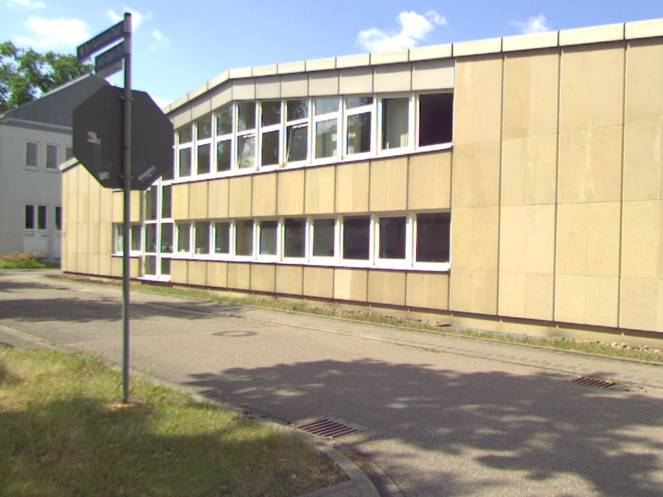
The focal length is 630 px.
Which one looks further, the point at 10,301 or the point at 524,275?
the point at 10,301

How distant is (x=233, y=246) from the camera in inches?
770

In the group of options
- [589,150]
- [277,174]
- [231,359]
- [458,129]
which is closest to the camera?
[231,359]

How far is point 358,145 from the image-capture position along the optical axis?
17748mm

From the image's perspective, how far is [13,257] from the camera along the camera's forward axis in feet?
126

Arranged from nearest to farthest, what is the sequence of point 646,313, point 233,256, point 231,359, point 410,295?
point 231,359 → point 646,313 → point 410,295 → point 233,256

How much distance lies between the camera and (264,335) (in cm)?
1120

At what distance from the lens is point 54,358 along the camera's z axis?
8412mm

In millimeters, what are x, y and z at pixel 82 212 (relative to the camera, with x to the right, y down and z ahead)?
(-10669, -1497, 28343)

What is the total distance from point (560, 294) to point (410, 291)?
366 cm

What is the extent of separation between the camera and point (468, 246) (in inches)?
496

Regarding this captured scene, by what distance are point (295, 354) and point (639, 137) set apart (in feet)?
21.4

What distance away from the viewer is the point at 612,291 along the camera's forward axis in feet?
33.7

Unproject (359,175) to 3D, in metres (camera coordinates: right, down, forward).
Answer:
(0.69, -1.68, 15.09)

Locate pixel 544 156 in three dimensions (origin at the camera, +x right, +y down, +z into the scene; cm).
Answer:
(393, -163, 1130)

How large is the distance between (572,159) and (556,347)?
3349mm

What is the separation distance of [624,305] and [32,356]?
8765 mm

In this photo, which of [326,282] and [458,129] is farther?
[326,282]

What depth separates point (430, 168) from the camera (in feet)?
44.0

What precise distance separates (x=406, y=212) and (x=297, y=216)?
398cm

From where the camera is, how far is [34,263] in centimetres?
3832

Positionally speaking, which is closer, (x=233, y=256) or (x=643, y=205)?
(x=643, y=205)

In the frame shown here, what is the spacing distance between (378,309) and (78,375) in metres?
8.32
